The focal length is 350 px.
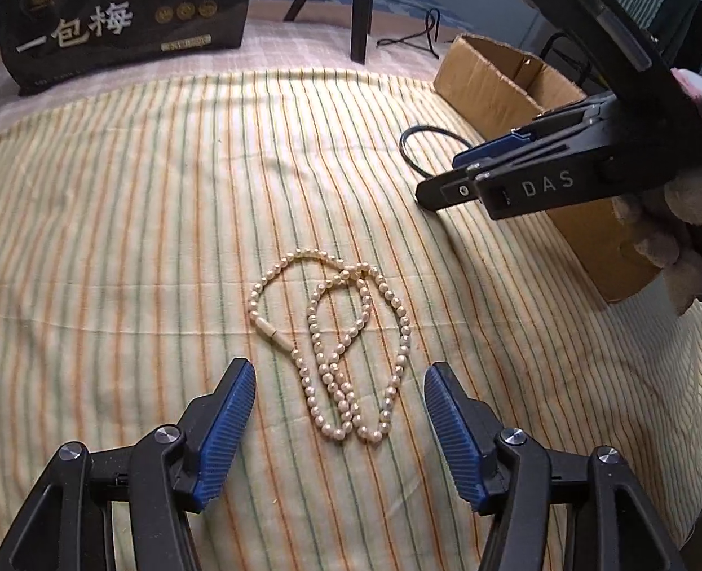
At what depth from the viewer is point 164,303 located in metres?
0.130

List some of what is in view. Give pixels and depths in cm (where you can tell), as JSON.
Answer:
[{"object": "striped cloth", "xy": [111, 261], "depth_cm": 13.1}, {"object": "box", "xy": [500, 86], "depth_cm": 21.5}, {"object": "pearl necklace", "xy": [336, 351]}, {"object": "black snack bag", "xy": [122, 1]}]

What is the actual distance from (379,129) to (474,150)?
2.75 inches

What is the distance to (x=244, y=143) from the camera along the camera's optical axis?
0.617 ft

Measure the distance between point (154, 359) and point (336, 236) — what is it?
101 millimetres

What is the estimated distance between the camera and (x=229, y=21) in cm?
23.2

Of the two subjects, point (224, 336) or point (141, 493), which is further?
point (224, 336)

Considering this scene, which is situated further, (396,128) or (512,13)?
(512,13)

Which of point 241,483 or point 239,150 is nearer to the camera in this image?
point 241,483

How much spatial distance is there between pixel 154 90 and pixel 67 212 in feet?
0.393

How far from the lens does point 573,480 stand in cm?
6.4

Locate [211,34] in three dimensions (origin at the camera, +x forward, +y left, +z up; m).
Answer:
(0.236, 0.124, 0.227)

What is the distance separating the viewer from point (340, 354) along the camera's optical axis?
0.141 metres

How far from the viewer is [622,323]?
201mm

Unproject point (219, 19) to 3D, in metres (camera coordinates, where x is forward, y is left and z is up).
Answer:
(0.225, 0.115, 0.236)

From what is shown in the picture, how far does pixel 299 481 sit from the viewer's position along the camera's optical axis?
112 mm

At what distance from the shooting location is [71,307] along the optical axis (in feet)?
0.376

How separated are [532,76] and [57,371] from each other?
1.624 feet
